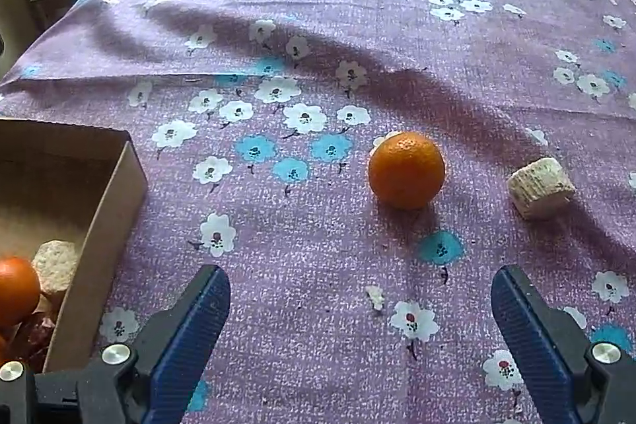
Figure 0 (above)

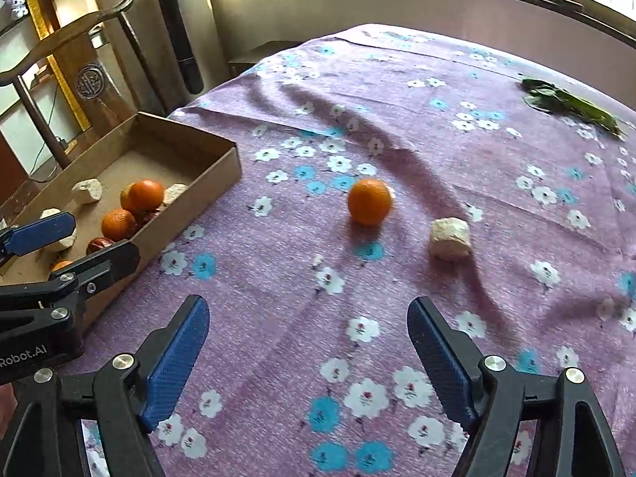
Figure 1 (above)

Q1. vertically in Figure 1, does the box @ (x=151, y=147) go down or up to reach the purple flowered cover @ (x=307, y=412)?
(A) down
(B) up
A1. A

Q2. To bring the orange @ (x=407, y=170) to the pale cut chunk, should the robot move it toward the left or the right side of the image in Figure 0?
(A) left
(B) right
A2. B

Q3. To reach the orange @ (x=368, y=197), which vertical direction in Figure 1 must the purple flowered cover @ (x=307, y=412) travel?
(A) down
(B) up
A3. B

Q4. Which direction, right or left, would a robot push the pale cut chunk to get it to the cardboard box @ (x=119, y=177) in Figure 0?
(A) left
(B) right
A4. A

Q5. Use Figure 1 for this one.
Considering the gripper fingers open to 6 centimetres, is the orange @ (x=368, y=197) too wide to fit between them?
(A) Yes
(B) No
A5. B

